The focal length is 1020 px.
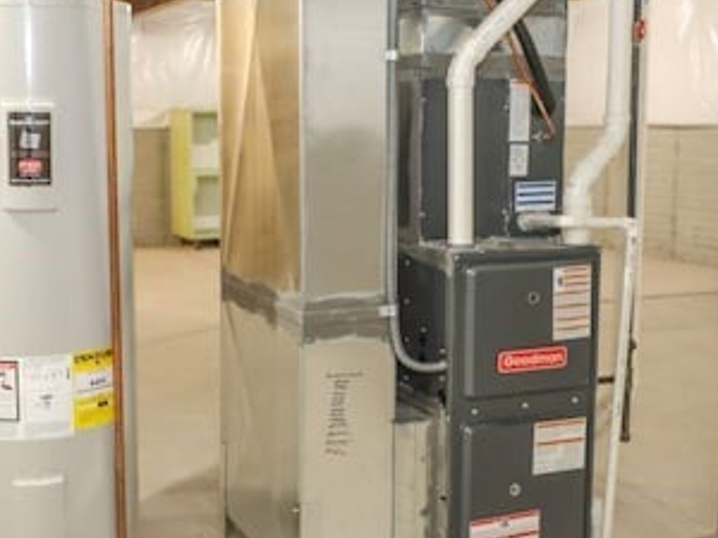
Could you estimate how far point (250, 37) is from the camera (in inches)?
98.7

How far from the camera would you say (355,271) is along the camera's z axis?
236cm

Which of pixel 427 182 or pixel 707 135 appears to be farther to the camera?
pixel 707 135

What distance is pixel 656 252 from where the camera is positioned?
8.79 metres

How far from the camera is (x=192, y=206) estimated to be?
9142 mm

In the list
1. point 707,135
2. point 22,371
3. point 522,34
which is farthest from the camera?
point 707,135

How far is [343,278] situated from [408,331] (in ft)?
0.97

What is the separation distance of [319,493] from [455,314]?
1.72 ft

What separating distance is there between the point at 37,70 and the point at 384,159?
80cm

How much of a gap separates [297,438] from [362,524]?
266mm

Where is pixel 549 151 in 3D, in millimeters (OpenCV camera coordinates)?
(486, -303, 2658)

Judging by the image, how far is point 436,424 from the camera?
2.46 metres

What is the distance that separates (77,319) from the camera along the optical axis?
216 cm

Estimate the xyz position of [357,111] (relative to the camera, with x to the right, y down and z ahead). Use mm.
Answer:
(-4, -360, 2314)

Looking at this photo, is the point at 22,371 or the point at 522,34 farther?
the point at 522,34

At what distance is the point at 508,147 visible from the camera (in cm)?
259

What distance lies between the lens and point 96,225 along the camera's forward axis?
7.09ft

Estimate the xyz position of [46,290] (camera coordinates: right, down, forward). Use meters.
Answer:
(-0.66, 0.05, 2.12)

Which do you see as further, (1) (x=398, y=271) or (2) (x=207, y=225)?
(2) (x=207, y=225)

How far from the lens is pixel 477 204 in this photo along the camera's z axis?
2585 millimetres

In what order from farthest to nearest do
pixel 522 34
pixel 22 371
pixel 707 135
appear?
1. pixel 707 135
2. pixel 522 34
3. pixel 22 371

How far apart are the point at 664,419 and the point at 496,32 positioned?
2288 mm

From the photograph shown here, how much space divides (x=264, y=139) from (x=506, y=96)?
614 mm
